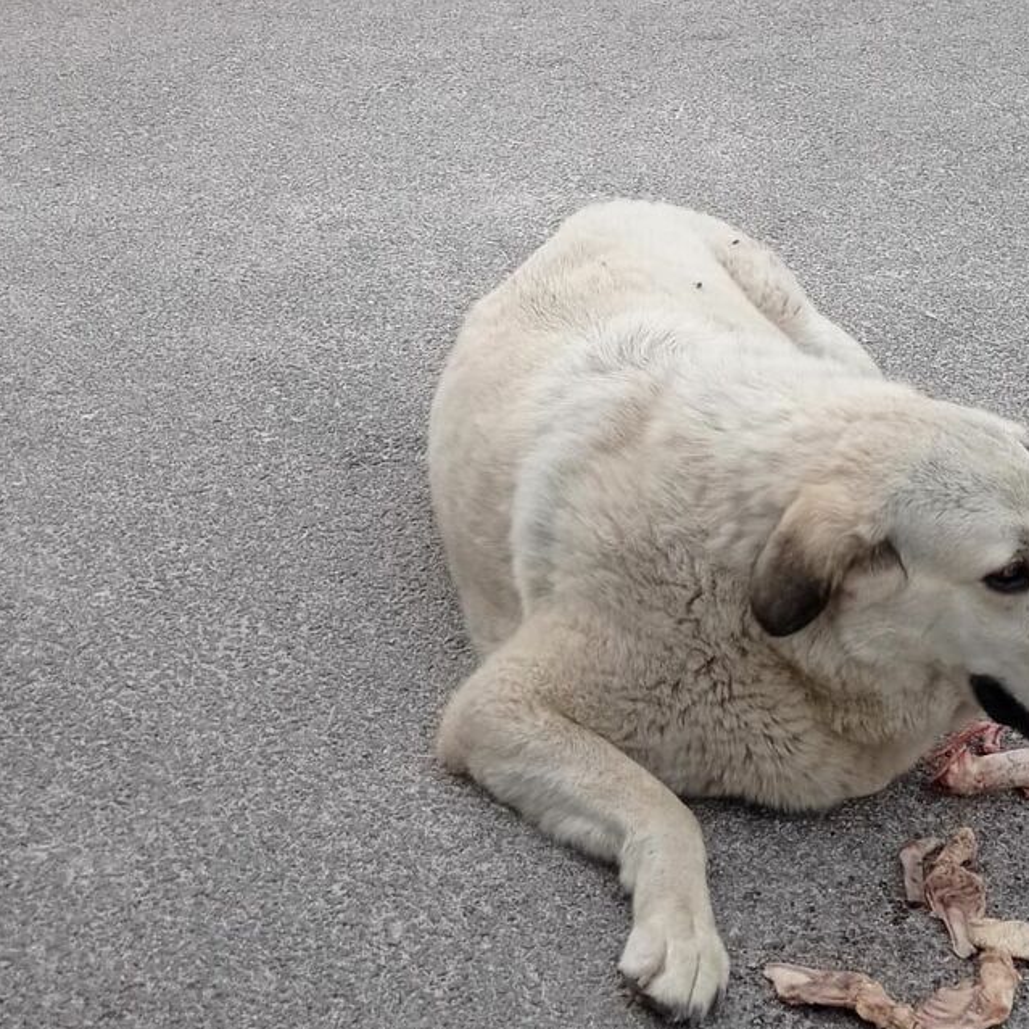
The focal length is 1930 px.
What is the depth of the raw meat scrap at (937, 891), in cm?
250.8
